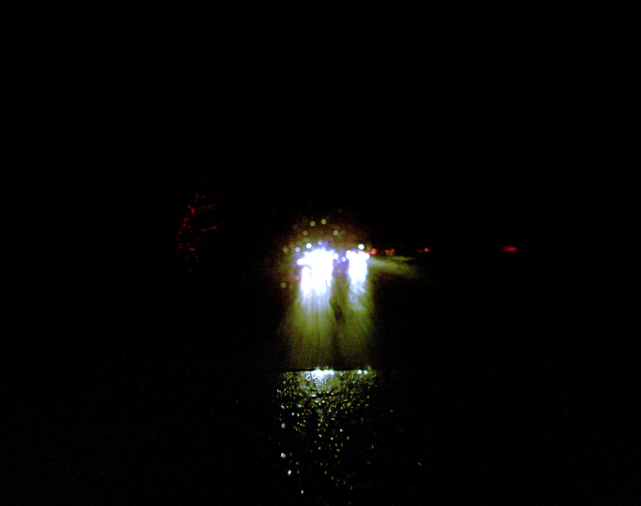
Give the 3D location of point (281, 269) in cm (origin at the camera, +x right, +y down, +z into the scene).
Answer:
(-411, 146, 2274)

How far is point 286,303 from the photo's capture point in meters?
7.67

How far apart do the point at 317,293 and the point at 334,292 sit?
0.67 m

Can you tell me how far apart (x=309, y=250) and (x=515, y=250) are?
22.6m

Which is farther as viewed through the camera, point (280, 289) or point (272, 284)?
point (272, 284)

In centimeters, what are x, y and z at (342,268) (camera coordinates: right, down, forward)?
(194, 128, 2138)

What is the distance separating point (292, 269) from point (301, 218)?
31.0 metres

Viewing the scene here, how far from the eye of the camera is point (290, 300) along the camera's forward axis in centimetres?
814

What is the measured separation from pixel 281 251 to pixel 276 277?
106 ft

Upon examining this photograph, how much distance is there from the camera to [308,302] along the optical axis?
7.69 meters

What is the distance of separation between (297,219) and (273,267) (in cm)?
2757

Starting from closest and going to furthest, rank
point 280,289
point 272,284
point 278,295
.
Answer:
1. point 278,295
2. point 280,289
3. point 272,284

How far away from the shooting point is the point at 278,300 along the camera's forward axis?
8067mm

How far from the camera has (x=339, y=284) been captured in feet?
37.5

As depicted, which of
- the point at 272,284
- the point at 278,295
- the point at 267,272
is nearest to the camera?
the point at 278,295

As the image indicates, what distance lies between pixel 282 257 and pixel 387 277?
36.2m

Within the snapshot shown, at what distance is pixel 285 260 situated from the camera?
43.2m

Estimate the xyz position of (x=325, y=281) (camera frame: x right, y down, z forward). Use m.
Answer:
(0.23, 1.48, 12.69)

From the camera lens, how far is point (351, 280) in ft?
42.1

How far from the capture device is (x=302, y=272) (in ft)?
62.6

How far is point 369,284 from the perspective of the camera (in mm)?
11088

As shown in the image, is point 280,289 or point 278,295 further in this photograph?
point 280,289
